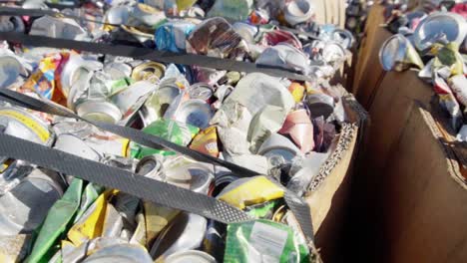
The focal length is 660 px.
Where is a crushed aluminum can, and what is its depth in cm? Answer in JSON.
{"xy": [260, 93], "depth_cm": 89.3}
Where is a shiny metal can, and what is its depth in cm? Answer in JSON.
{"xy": [180, 235], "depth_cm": 65.3}
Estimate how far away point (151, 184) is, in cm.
67.4
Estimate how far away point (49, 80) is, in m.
0.935
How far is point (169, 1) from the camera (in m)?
1.209
